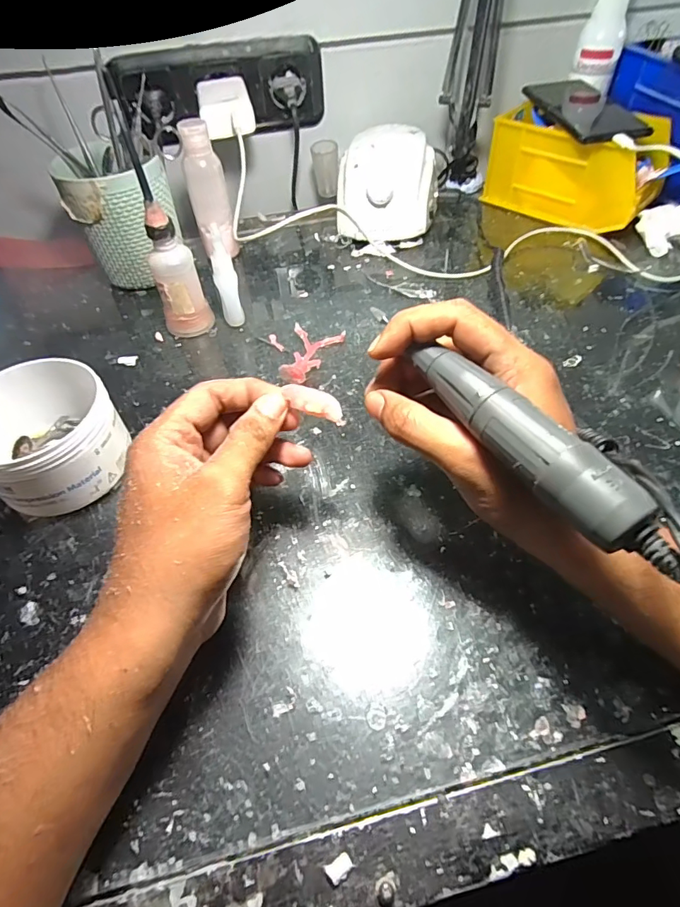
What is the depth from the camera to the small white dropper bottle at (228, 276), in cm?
41.1
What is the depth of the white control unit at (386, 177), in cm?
52.5
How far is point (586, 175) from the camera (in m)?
0.480
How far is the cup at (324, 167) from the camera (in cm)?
55.0
